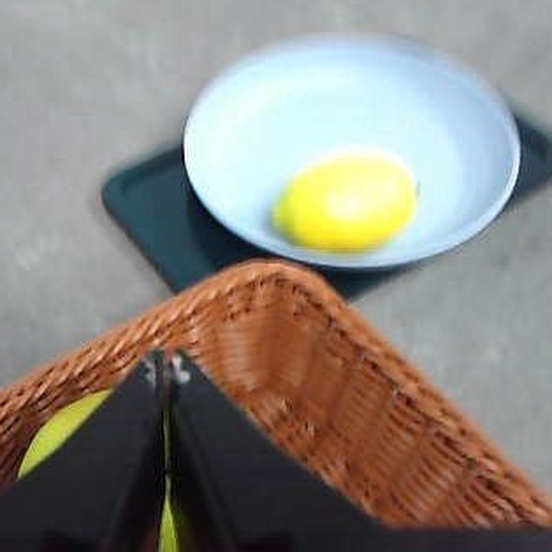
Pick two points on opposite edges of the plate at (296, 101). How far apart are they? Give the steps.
True size: about 20.8 cm
Edge pixels: (185, 152), (519, 152)
Size in pixels = 519 - 185 = 334 px
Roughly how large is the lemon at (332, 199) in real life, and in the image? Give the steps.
True size: about 7.8 cm
Edge pixels: (278, 199), (415, 199)
Size in pixels = 415 - 278 = 137 px
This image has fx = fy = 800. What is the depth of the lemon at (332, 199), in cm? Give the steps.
Depth = focal length * true size / size in pixels = 800 * 7.8 / 137 = 45.5 cm
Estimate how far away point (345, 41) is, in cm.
63.8
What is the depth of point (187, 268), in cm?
47.7
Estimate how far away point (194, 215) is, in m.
0.510
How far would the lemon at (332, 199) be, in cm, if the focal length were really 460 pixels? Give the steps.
Depth = focal length * true size / size in pixels = 460 * 7.8 / 137 = 26.2 cm
